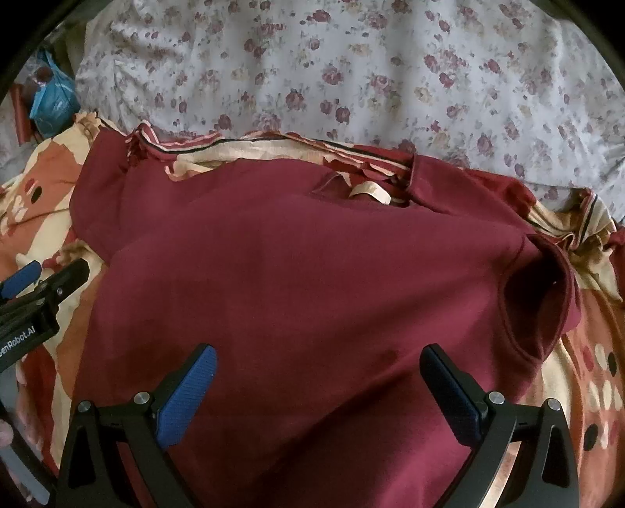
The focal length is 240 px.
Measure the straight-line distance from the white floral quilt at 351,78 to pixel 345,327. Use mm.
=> About 292mm
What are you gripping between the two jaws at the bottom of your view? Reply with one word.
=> Nothing
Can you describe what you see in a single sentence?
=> A dark red garment is spread out on orange and cream patterned fabric, with white floral fabric behind it and black robot gripper parts at the bottom and left.
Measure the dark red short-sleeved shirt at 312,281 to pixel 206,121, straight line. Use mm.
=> About 320mm
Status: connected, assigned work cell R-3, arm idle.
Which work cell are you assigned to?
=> I am assigned to work cell R-3.
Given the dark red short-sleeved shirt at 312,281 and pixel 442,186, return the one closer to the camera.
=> The dark red short-sleeved shirt at 312,281
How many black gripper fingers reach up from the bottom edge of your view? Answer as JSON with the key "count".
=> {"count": 2}
